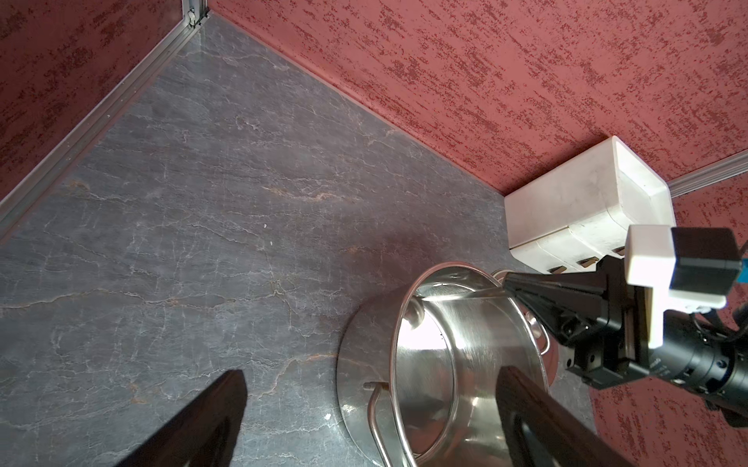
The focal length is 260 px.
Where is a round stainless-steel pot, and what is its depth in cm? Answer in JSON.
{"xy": [429, 341], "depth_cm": 49.3}
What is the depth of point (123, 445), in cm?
27.0
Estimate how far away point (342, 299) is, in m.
0.442
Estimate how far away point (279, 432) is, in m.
0.337
